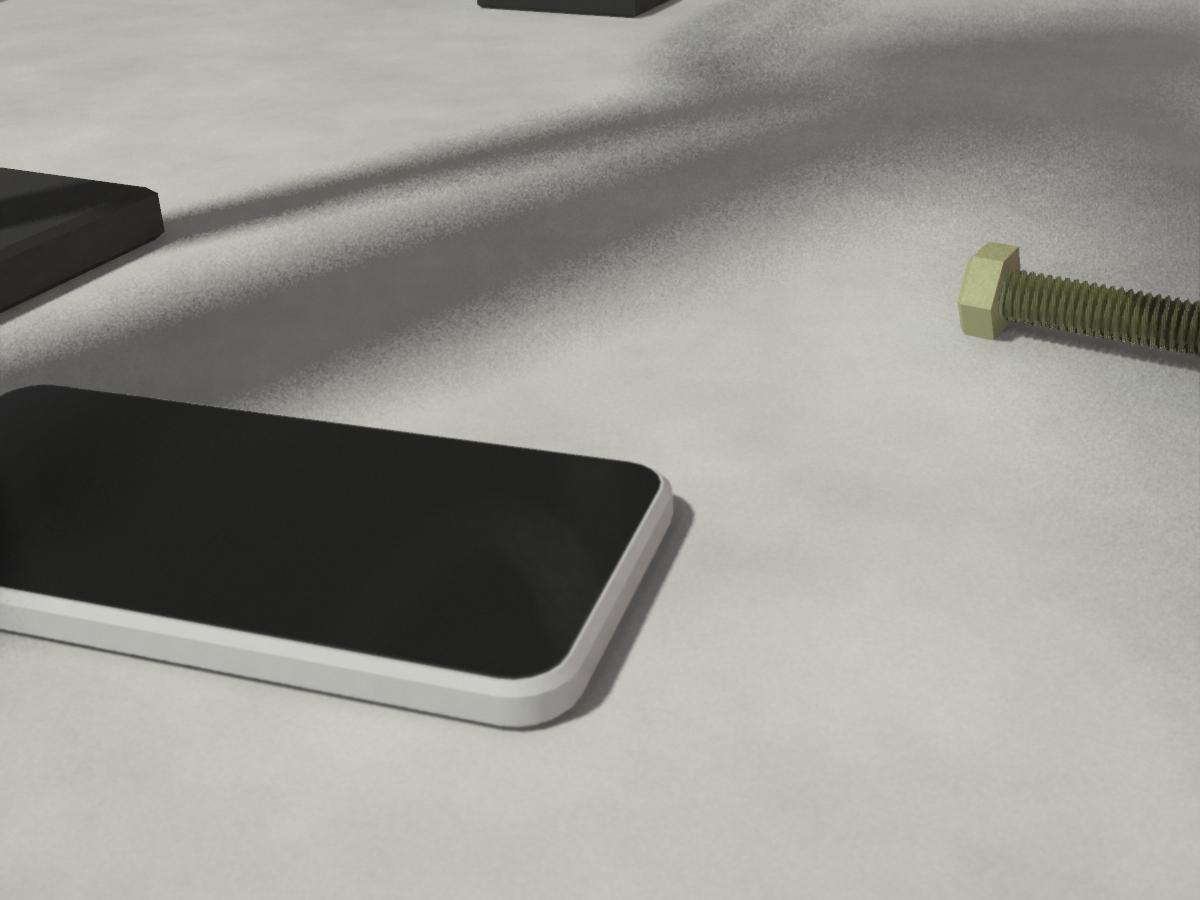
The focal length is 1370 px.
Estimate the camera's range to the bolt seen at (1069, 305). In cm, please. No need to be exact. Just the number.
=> 29
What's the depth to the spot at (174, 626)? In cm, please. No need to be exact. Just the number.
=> 20
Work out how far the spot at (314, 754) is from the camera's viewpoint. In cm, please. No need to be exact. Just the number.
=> 19
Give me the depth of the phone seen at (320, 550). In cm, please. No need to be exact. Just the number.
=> 22
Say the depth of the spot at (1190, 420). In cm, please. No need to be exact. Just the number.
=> 27
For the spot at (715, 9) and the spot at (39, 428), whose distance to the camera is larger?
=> spot at (715, 9)
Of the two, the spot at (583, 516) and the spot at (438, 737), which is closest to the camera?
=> spot at (438, 737)
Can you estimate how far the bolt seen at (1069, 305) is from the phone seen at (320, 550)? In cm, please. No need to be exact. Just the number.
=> 17
